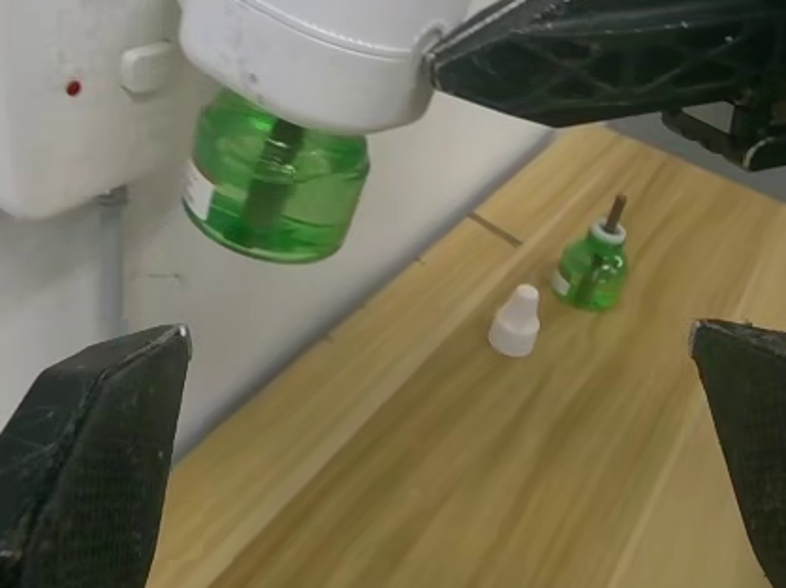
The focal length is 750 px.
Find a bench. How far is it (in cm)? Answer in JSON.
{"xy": [534, 553], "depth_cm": 33.6}
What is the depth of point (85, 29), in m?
0.175
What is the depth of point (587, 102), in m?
0.152
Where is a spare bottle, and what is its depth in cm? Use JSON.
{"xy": [595, 263], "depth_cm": 46.2}
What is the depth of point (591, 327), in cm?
45.8
